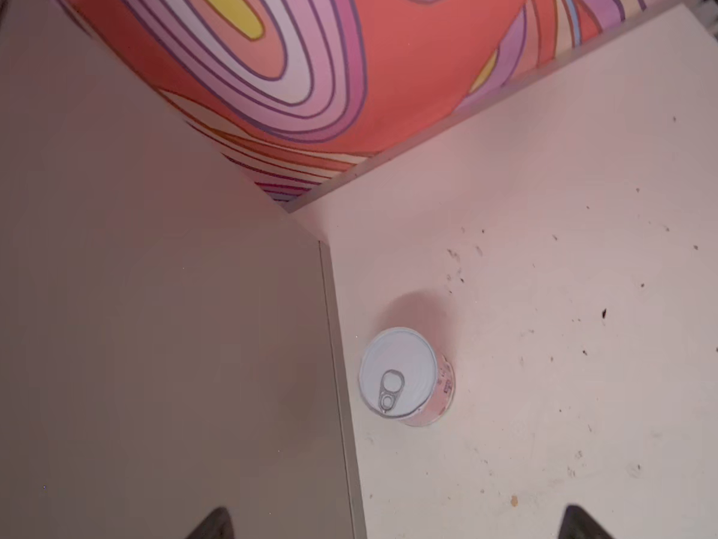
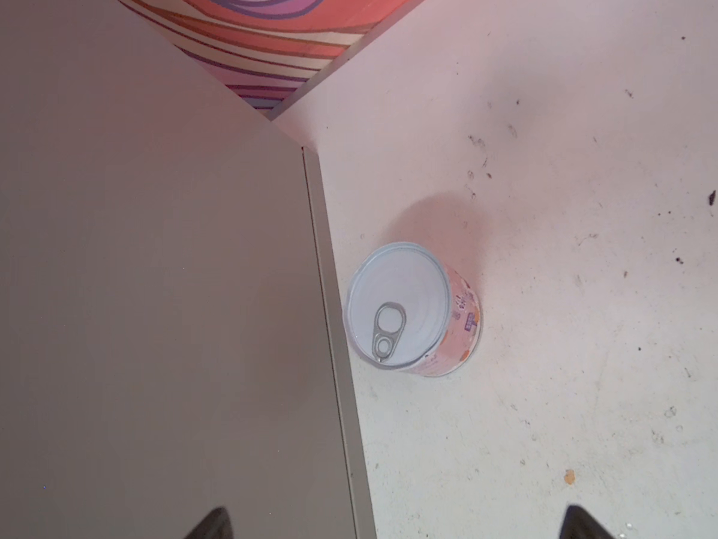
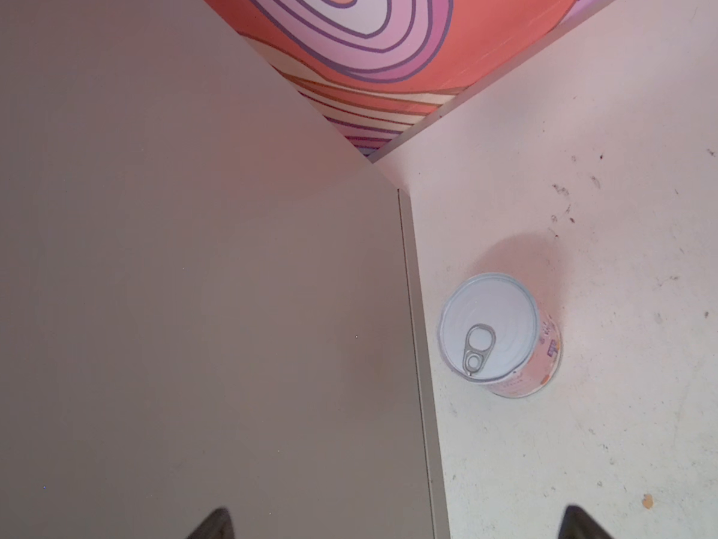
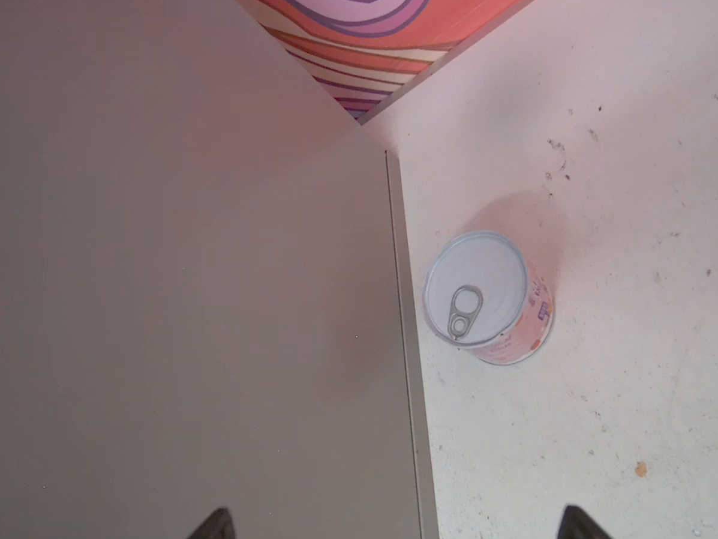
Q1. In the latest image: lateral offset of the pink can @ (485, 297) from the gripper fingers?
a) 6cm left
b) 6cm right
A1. b

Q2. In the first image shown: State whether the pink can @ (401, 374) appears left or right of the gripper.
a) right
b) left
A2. a

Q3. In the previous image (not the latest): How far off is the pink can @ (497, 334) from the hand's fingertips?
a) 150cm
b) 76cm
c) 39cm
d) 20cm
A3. d

